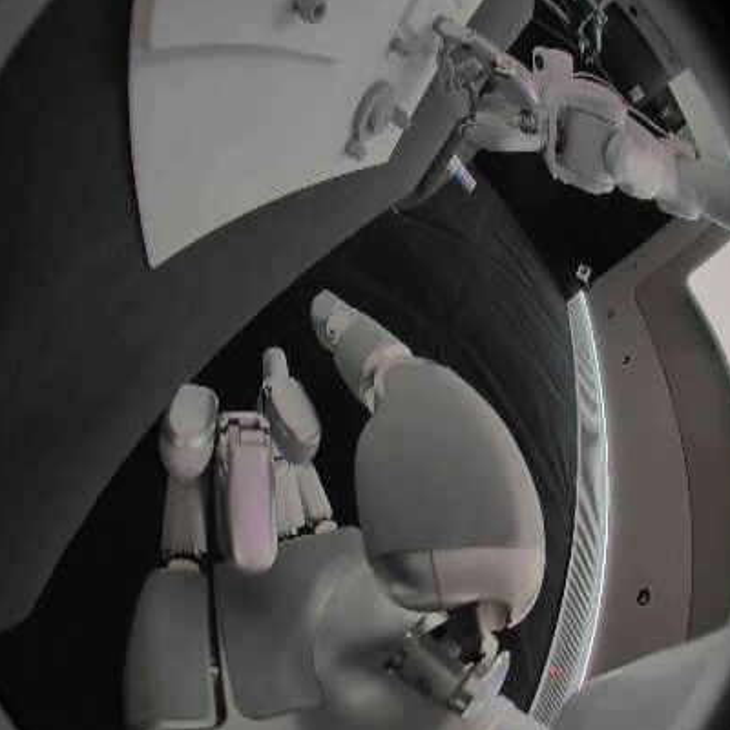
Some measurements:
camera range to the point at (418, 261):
126.5 cm
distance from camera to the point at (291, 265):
28.7 cm
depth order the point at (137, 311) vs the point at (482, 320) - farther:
The point at (482, 320)
